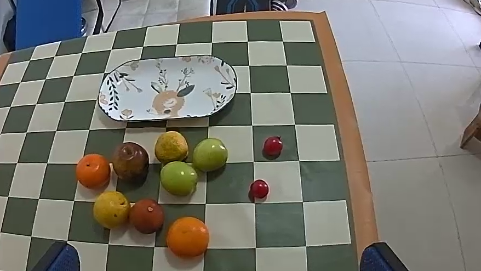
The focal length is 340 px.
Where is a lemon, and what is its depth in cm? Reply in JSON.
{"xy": [171, 147], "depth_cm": 55.0}
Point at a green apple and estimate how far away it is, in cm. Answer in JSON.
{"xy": [211, 154], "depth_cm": 54.3}
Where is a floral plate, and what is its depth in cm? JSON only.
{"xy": [168, 88], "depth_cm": 66.4}
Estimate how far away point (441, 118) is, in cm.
143.6
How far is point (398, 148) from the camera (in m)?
1.37
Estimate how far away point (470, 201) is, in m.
1.21
